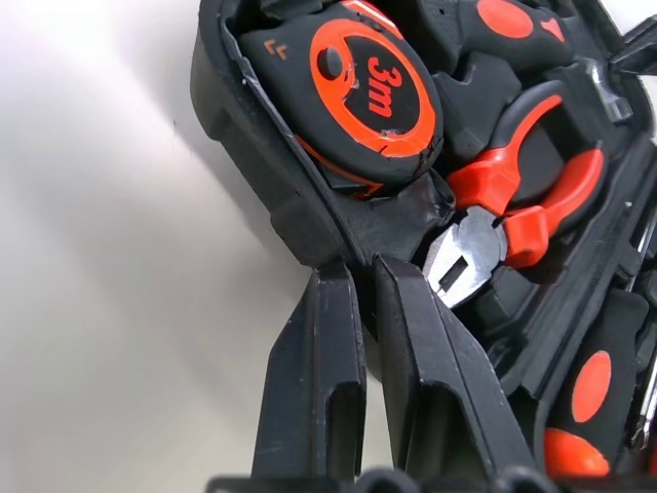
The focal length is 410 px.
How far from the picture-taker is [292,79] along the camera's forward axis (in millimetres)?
96

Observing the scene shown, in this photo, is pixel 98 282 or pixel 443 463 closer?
pixel 443 463

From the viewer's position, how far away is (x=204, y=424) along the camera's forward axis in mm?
103

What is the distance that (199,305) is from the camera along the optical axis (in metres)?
0.112

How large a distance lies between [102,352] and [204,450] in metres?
0.035

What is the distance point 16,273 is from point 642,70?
0.954ft

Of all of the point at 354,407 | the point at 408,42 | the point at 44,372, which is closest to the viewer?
the point at 354,407

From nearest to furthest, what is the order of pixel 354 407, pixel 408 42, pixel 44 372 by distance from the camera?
pixel 354 407
pixel 44 372
pixel 408 42

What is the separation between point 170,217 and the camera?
4.54 inches

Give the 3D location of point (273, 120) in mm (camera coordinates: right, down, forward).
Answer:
(-12, -29, 92)

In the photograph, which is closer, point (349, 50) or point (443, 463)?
point (443, 463)

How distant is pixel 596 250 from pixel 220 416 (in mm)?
144

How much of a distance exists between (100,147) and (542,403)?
0.490 feet

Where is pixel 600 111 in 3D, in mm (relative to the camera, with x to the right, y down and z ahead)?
(126, -64, 185)

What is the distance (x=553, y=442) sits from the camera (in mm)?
126

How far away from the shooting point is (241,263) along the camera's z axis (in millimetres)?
120

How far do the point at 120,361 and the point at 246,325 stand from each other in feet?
0.107

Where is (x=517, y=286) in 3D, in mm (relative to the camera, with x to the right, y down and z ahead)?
(60, 12, 128)

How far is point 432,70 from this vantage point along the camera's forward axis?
138 millimetres

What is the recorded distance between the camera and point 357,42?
11.0 centimetres

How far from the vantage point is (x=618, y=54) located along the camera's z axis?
0.697 feet

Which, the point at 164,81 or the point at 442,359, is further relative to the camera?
the point at 164,81

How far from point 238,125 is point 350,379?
6.3 cm
